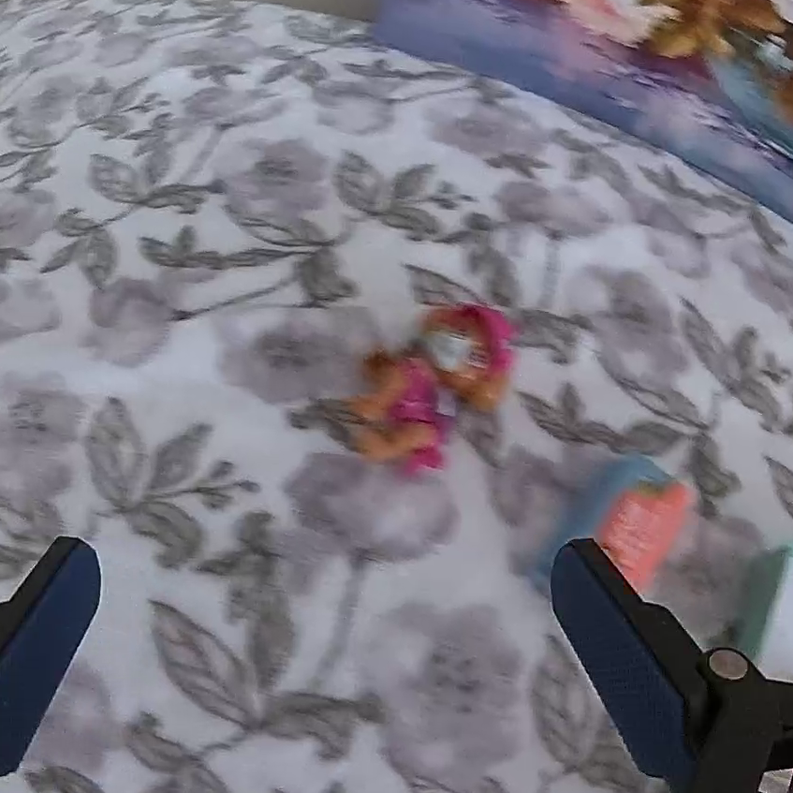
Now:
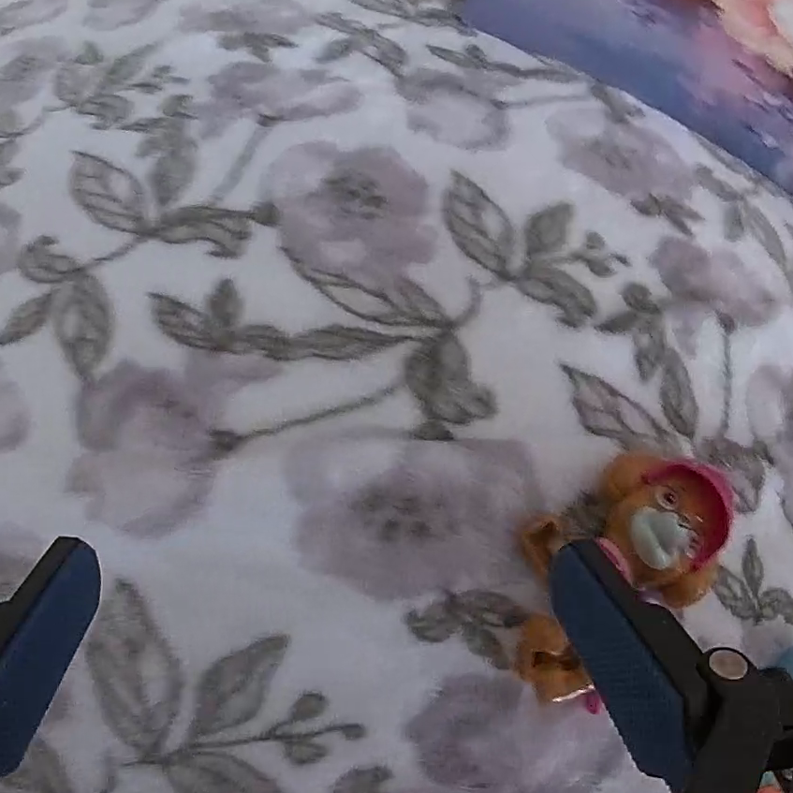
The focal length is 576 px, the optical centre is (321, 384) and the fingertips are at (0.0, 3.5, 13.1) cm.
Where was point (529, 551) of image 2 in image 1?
[370, 374]
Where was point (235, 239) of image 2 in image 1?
[195, 202]
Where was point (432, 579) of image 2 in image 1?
[303, 390]
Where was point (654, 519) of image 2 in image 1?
[438, 337]
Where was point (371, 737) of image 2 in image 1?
[261, 491]
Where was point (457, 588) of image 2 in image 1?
[320, 397]
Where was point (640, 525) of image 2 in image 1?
[430, 343]
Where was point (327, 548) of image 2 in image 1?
[237, 371]
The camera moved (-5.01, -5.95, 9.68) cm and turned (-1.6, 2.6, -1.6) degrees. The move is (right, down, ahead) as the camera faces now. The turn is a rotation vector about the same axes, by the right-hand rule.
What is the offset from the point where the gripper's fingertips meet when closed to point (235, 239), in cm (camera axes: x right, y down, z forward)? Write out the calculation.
Same point in image 1: (195, 202)
Lens distortion: too large to triangulate
Depth ≈ 20.2 cm
Right of the camera = (x − centre x) × depth / focal length = (235 − 321) × 20.2 / 576 = -3.0 cm
Down from the camera = (y − centre y) × depth / focal length = (239 − 384) × 20.2 / 576 = -5.1 cm
Offset = (right, down, depth) − fingertips = (-3.0, -5.1, 20.2) − (0.0, 3.5, 13.1) = (-3.0, -8.6, 7.1) cm
Between the fingers? no
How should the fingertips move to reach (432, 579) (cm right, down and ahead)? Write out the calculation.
Same point in image 1: (303, 390)
Lens distortion: small
Without the rotation = (303, 390) rotated by (1.6, -2.6, 1.6) degrees = (277, 373)
Shift in y = 373 − 579 = -206 px
Pixels from centre = 373 − 384 = -11 px
Depth = (focal length × move down − pixels from centre × move ahead) / shift = (576 × (-5.95) − (-11) × 9.68) / (-206) = (-3427.2 − (-106.48)) / (-206) = -3320.72 / (-206) = 16.1 cm
Right of the camera ≈ 3.3 cm
Down from the camera ≈ 5.8 cm
Offset = (right, down, depth) − fingertips = (3.3, 5.8, 16.1) − (0.0, 3.5, 13.1) = (3.3, 2.3, 3.0) cm
Between the fingers? no
